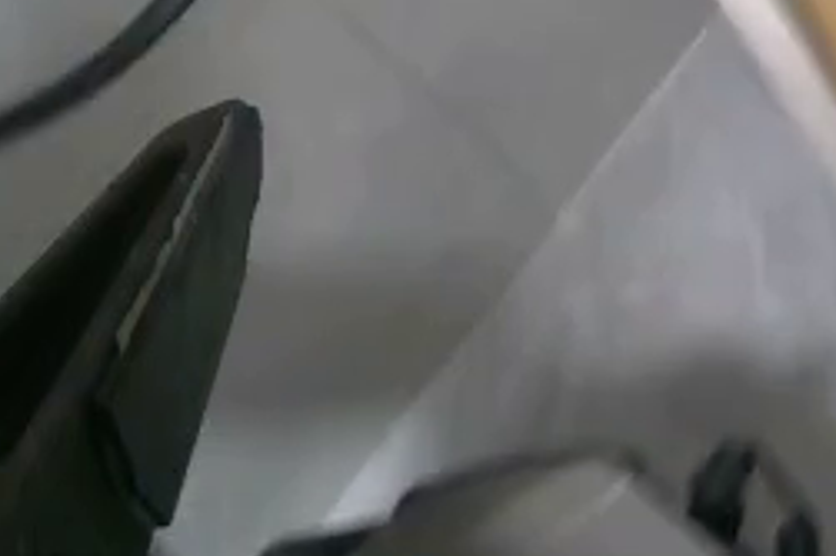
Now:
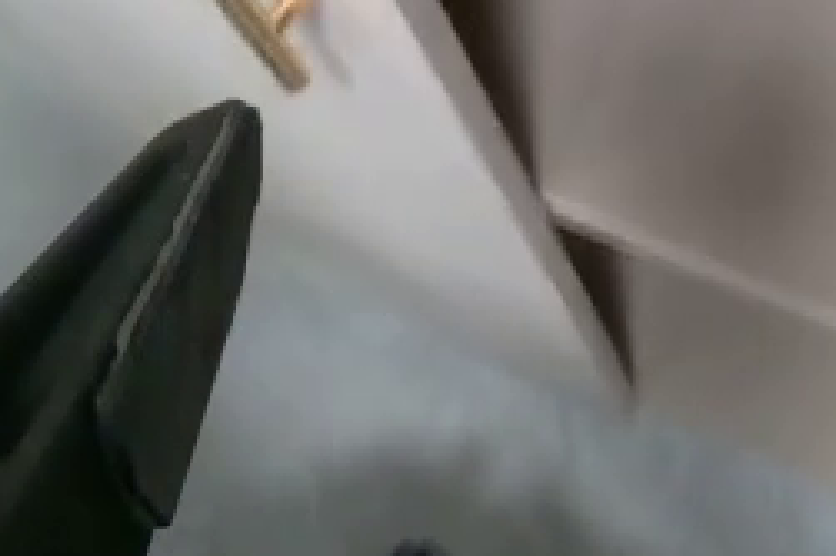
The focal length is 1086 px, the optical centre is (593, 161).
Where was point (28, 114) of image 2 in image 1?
out of view
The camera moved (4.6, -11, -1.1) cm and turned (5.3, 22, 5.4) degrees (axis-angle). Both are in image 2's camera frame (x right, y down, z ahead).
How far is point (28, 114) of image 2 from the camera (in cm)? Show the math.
Same point in image 1: out of view, so can't triangulate
Estimated depth ≈ 73.2 cm
